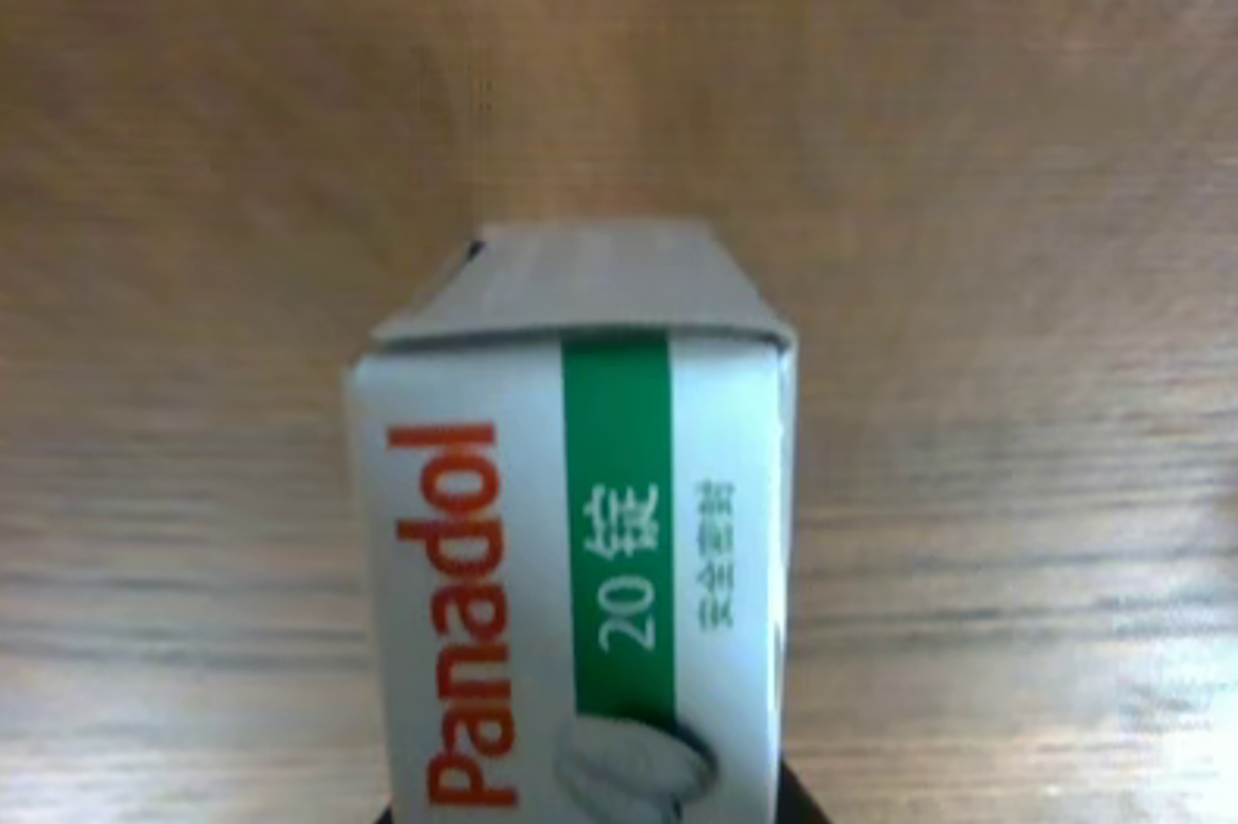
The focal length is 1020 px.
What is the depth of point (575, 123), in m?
0.12
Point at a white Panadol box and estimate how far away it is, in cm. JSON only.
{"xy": [571, 621], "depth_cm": 5.7}
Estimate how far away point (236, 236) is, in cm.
12.7
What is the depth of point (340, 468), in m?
0.13
